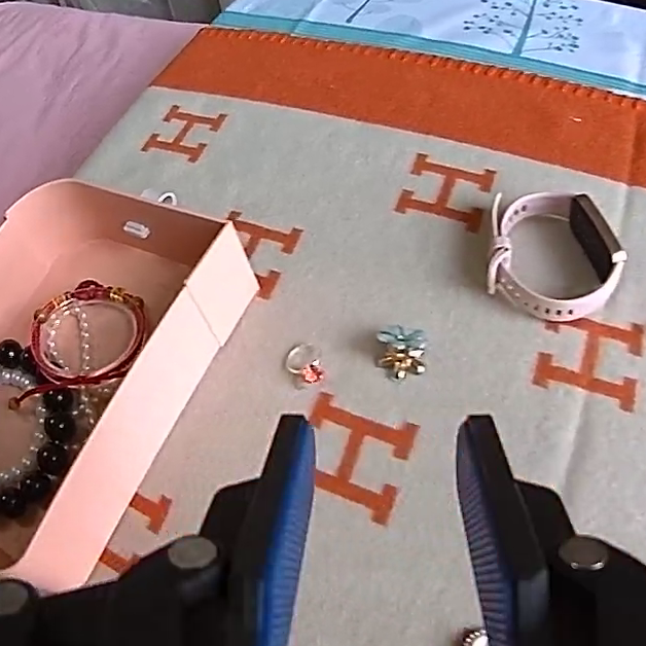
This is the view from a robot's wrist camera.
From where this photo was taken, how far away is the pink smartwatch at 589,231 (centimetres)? 28.3 cm
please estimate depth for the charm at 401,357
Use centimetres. 26.4 cm
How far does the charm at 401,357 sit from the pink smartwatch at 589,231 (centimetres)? 10.6 cm
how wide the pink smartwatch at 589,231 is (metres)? 0.062 m
